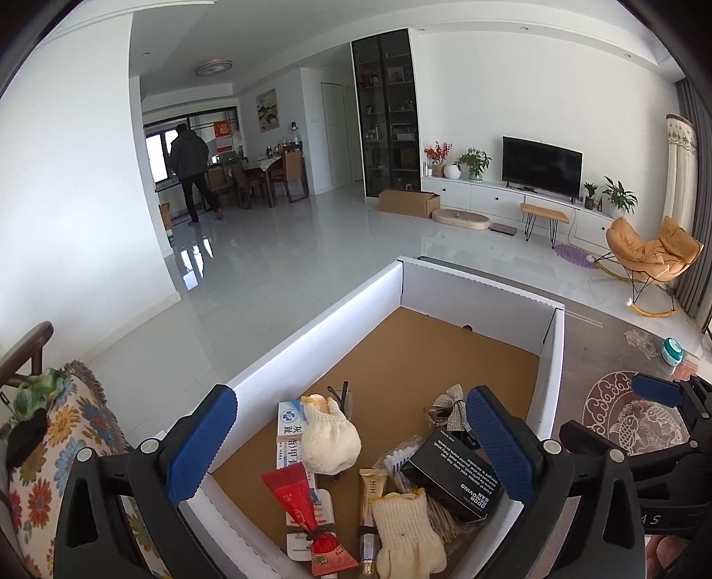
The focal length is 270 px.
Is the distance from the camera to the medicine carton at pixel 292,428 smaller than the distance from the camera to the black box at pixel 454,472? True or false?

false

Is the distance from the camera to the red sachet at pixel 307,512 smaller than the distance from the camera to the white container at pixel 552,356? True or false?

true

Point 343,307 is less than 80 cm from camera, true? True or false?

true

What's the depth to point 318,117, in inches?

146.5 in

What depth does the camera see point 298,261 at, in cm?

209.5 cm

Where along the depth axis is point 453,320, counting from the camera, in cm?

47.8 cm

